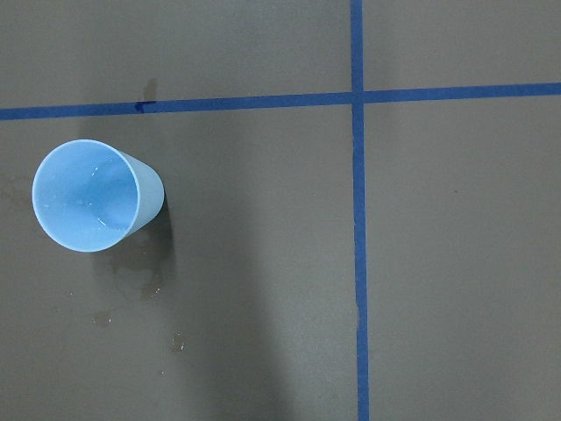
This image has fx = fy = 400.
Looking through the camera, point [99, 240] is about 30.5 centimetres away.
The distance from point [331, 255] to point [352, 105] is 13.2 centimetres.
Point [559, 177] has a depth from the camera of 34.6 centimetres.
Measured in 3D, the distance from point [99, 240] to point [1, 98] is 17.4 centimetres.
